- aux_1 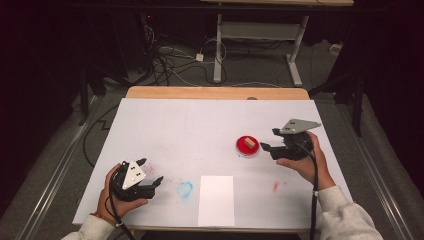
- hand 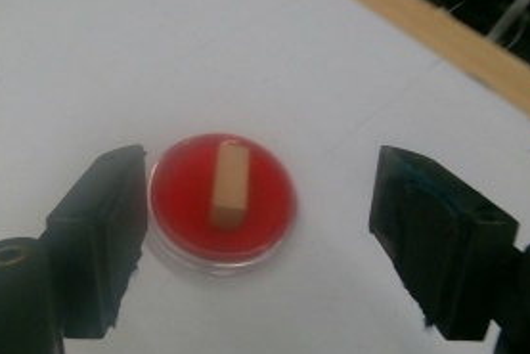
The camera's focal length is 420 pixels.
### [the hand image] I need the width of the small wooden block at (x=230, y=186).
To fit around the small wooden block at (x=230, y=186), the fingers should spread 1.6 cm.

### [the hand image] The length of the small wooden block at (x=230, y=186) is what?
The estimated length of the small wooden block at (x=230, y=186) is 4.3 cm.

